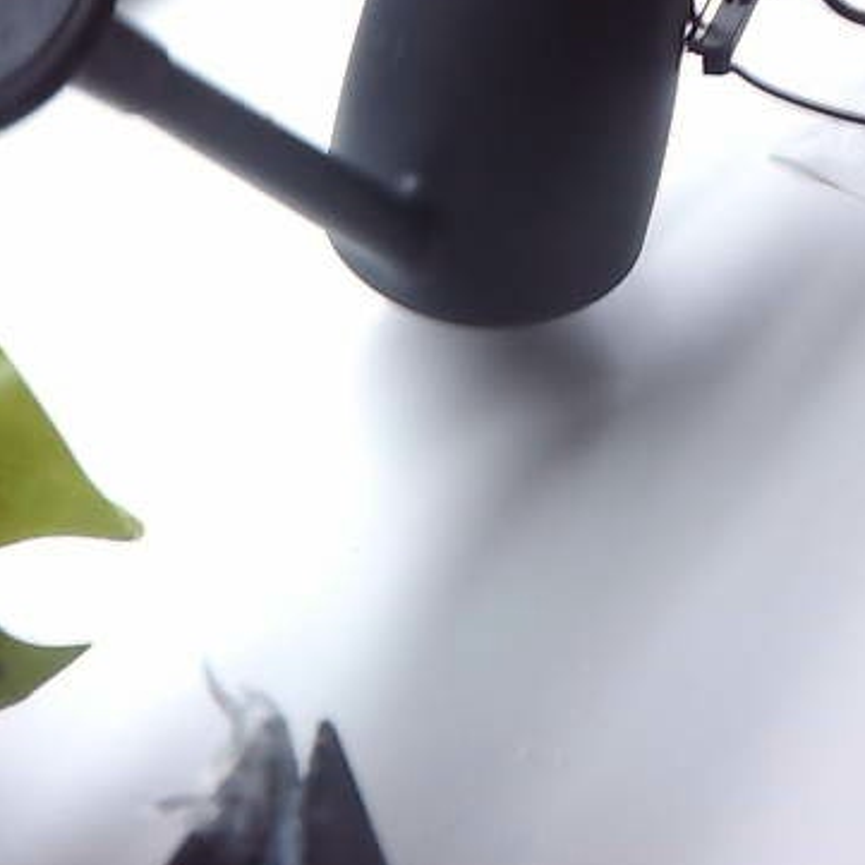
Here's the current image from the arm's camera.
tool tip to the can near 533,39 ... 290 mm.
